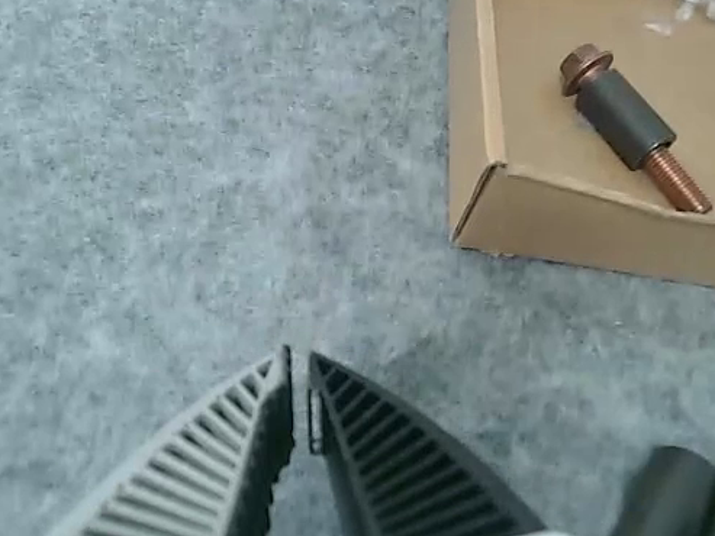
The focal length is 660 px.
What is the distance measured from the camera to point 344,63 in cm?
25.2

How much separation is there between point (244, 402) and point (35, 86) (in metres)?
0.166

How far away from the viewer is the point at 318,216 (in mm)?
213

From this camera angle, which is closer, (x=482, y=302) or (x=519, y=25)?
(x=482, y=302)

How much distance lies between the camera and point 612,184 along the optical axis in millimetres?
242

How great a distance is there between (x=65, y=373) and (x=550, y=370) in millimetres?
135

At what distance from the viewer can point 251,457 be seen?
98 mm

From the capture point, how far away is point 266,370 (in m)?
0.123

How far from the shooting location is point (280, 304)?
0.638 feet

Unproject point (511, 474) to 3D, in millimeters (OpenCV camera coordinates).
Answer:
(41, 55, 176)

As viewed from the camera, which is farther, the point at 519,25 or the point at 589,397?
the point at 519,25

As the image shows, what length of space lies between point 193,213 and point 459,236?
84 millimetres

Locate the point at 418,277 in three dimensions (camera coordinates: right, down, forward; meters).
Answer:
(0.019, 0.003, 0.206)

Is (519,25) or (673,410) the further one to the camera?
(519,25)

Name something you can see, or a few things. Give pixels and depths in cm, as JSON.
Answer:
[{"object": "sleeves", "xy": [698, 528], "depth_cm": 16.4}, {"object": "box", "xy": [477, 202], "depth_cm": 19.3}]

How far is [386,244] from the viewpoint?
0.212 m

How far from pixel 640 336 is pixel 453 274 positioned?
0.060 meters

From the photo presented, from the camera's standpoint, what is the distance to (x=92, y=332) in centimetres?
18.1
